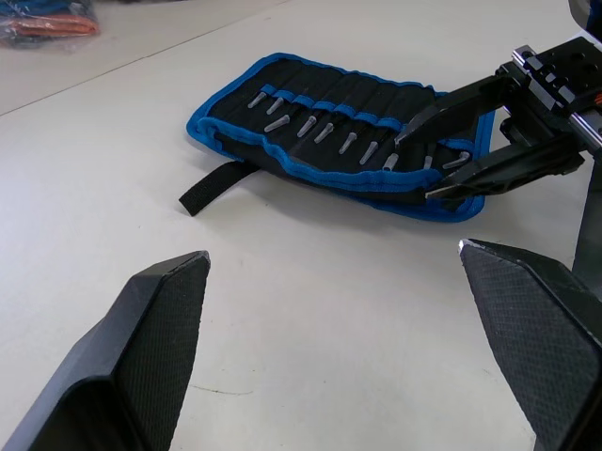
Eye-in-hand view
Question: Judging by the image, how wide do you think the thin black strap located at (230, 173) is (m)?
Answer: 0.015 m.

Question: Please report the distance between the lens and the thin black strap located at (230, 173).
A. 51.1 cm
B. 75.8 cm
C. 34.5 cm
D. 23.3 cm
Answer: D

